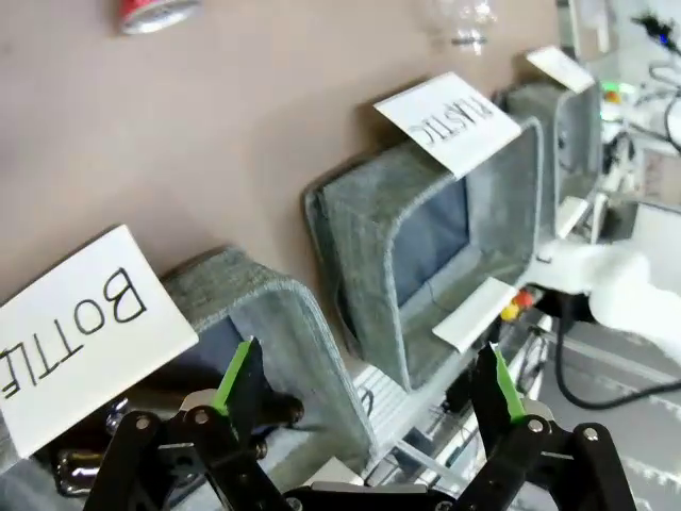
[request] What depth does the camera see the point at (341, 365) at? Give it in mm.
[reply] ~269 millimeters
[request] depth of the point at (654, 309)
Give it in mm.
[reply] ~548 millimeters
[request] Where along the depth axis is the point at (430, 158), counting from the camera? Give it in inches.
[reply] ~12.7 inches
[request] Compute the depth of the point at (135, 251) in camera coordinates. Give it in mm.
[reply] ~213 millimeters
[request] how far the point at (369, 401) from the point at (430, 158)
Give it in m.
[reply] ~0.553 meters
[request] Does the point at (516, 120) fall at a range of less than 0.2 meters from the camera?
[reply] no
